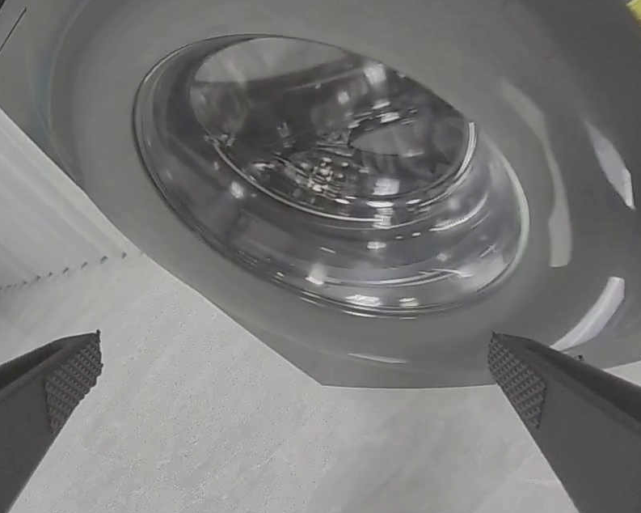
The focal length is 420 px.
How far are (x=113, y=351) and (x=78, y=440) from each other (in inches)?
12.47

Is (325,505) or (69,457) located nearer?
(325,505)

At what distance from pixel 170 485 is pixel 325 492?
37.1 cm

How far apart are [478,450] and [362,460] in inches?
7.16

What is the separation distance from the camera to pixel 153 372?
113.6 cm

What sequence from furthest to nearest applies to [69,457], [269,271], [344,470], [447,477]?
[69,457]
[344,470]
[447,477]
[269,271]

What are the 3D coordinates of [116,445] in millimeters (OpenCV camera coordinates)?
(-502, 513, 1018)

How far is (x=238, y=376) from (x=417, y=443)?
1.473ft

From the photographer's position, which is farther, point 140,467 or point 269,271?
point 140,467

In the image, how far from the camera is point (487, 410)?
0.606 metres

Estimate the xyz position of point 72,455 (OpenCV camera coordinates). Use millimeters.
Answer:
(-676, 612, 1084)

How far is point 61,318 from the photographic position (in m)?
1.796

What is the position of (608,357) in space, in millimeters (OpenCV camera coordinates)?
(353, 144, 485)

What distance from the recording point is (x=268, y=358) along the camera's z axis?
930 millimetres

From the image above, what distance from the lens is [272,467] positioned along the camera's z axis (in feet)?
2.467

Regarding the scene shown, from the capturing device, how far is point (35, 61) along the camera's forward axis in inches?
11.53

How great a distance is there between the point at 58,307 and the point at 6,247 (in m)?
0.585

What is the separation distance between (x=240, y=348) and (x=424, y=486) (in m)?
0.542

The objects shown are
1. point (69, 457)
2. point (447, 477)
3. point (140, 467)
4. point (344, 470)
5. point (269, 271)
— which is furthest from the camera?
point (69, 457)

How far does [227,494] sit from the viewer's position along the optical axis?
2.491 ft

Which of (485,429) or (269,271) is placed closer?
(269,271)

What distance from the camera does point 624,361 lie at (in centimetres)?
48.9

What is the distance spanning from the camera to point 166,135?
34.7 centimetres
